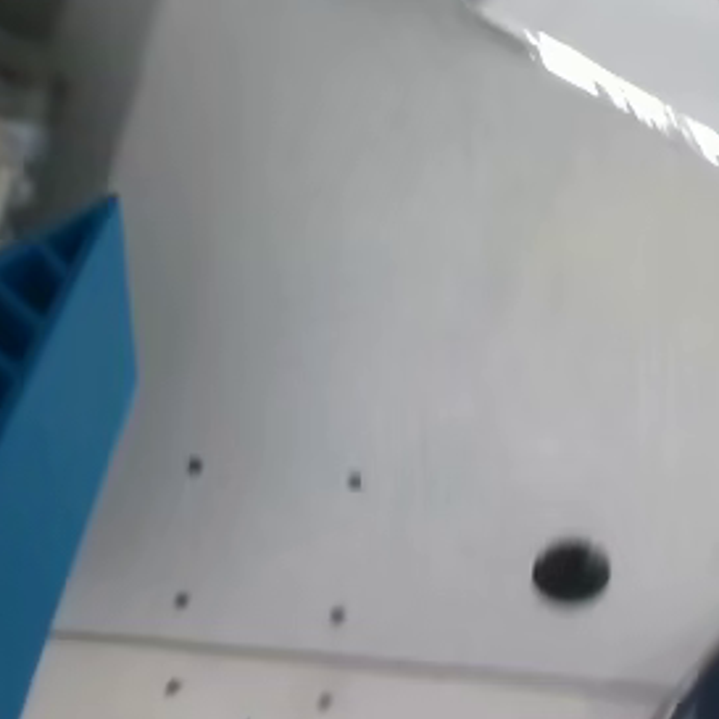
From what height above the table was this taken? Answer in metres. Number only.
0.304
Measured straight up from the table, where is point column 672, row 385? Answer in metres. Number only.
0.000
